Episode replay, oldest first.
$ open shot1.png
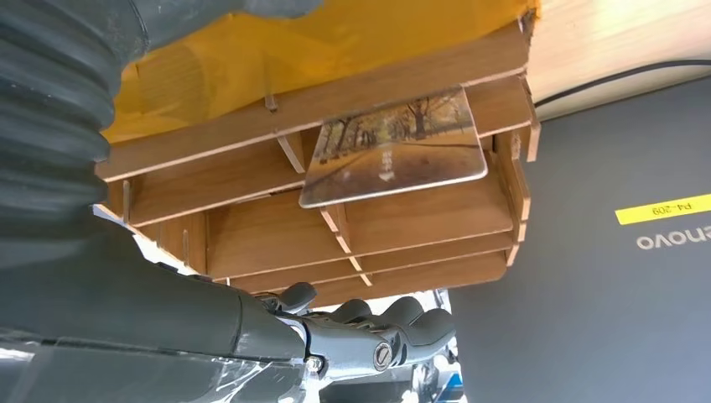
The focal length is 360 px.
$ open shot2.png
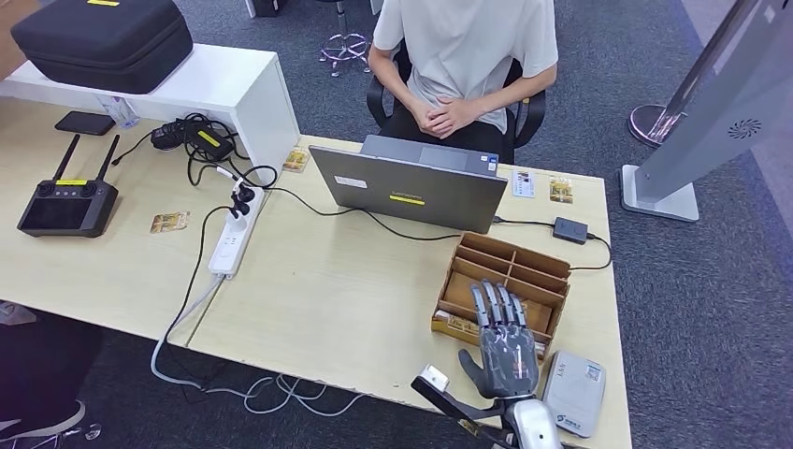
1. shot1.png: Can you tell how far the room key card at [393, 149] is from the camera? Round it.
approximately 13 cm
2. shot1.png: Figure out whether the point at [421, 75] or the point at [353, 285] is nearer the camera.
the point at [421, 75]
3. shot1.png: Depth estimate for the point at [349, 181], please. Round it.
approximately 12 cm
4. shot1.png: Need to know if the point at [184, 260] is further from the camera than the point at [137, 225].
yes
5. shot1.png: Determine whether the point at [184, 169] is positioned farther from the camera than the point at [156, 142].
yes
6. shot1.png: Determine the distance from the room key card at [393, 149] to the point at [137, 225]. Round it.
approximately 15 cm
